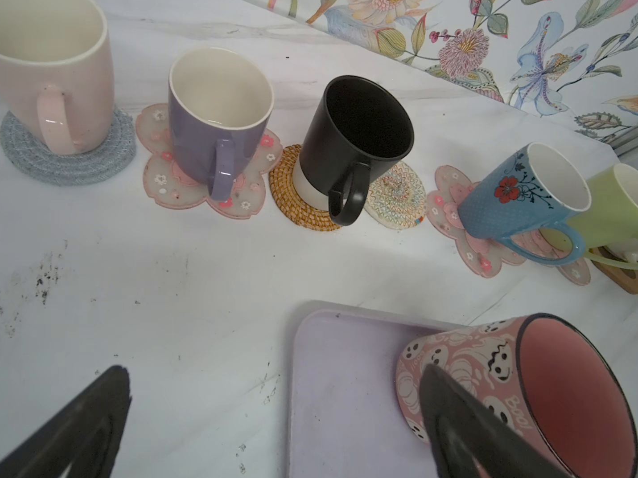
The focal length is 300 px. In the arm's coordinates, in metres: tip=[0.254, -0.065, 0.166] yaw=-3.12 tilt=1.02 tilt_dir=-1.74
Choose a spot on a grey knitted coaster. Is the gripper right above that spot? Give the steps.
Grey knitted coaster: at (27, 162)
Spot straight below the gripper: (210, 395)
Gap right in the image ≈ -0.170 m
Gap up in the image ≈ 0.162 m
Image right, in the arm's axes = (cos(yaw), sin(yaw)) = (cos(-3.12), sin(-3.12)) = (-1.000, -0.022)
Image up, in the arm's axes = (-sin(yaw), cos(yaw)) = (0.022, -1.000)
Move = gap right × image right + gap up × image up = -0.170 × (-1.000, -0.022) + 0.162 × (0.022, -1.000) = (0.174, -0.158) m
Goal = tip + move = (0.254, -0.065) + (0.174, -0.158) = (0.428, -0.223) m
Distance to move = √(0.174² + (-0.158)²) = 0.235 m
Lined up (within 0.02 m)? 0.235 ≥ 0.02, so no
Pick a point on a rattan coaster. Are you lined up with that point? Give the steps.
Rattan coaster: at (287, 198)
Spot straight below the gripper: (210, 395)
Gap right in the image ≈ 0.065 m
Gap up in the image ≈ 0.172 m
Image right, in the arm's axes = (cos(yaw), sin(yaw)) = (cos(-3.12), sin(-3.12)) = (-1.000, -0.022)
Image up, in the arm's axes = (-sin(yaw), cos(yaw)) = (0.022, -1.000)
Move = gap right × image right + gap up × image up = 0.065 × (-1.000, -0.022) + 0.172 × (0.022, -1.000) = (-0.061, -0.173) m
Goal = tip + move = (0.254, -0.065) + (-0.061, -0.173) = (0.193, -0.238) m
Distance to move = √((-0.061)² + (-0.173)²) = 0.183 m
Lined up (within 0.02 m)? 0.183 ≥ 0.02, so no
